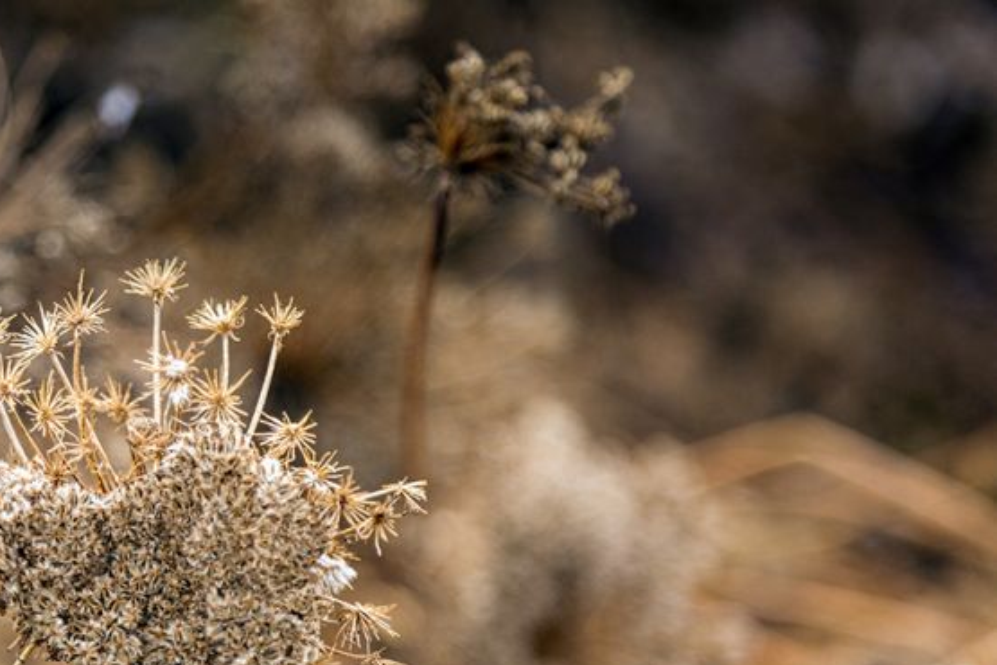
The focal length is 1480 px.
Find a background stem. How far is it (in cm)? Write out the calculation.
Pixel: (421, 340)
Endpoints: (406, 473), (442, 178)
Span in the image = √((442 - 406)² + (473 - 178)²) = 297 px
Real span ≈ 5.7 cm
Distance from the camera = focal length × real span / span in the image = 1480 × 5.7 / 297 = 28.4 cm
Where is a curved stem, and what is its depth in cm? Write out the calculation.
Pixel: (263, 390)
Endpoints: (248, 439), (277, 342)
Span in the image = √((277 - 248)² + (439 - 342)²) = 101 px
Real span ≈ 1.4 cm
Distance from the camera = focal length × real span / span in the image = 1480 × 1.4 / 101 = 20.5 cm
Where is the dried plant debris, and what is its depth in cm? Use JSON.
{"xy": [167, 527], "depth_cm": 19.6}
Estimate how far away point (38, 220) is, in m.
0.31
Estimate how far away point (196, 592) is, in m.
0.20
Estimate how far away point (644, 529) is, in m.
0.32
